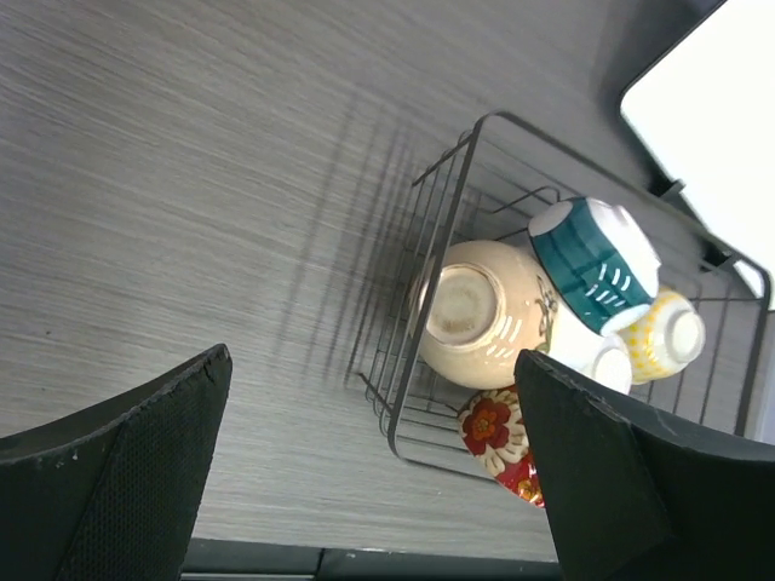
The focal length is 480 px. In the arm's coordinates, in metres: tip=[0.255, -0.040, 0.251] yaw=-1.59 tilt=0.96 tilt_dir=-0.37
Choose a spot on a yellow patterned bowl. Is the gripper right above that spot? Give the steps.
Yellow patterned bowl: pixel (666, 339)
Where the gripper would land: (240, 317)
Error right in the image ≈ 0.409 m
Error up in the image ≈ -0.029 m
Image right, in the arm's axes = (cos(yaw), sin(yaw)) = (cos(-1.59), sin(-1.59)) = (-0.019, -1.000)
Image up, in the arm's axes = (-sin(yaw), cos(yaw)) = (1.000, -0.019)
Move = error right × image right + error up × image up = 0.409 × (-0.019, -1.000) + (-0.029) × (1.000, -0.019) = (-0.037, -0.408) m
New position = tip + move = (0.255, -0.040) + (-0.037, -0.408) = (0.218, -0.448) m
Length of the move = √((-0.037)² + (-0.408)²) = 0.410 m
Lined up (within 0.02 m)? 0.410 ≥ 0.02, so no
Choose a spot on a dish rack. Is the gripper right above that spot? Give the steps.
Dish rack: pixel (504, 170)
Where the gripper would land: (240, 317)
Error right in the image ≈ 0.253 m
Error up in the image ≈ 0.140 m
Image right, in the arm's axes = (cos(yaw), sin(yaw)) = (cos(-1.59), sin(-1.59)) = (-0.019, -1.000)
Image up, in the arm's axes = (-sin(yaw), cos(yaw)) = (1.000, -0.019)
Move = error right × image right + error up × image up = 0.253 × (-0.019, -1.000) + 0.140 × (1.000, -0.019) = (0.135, -0.256) m
New position = tip + move = (0.255, -0.040) + (0.135, -0.256) = (0.390, -0.296) m
Length of the move = √(0.135² + (-0.256)²) = 0.289 m
Lined up (within 0.02 m)? 0.289 ≥ 0.02, so no
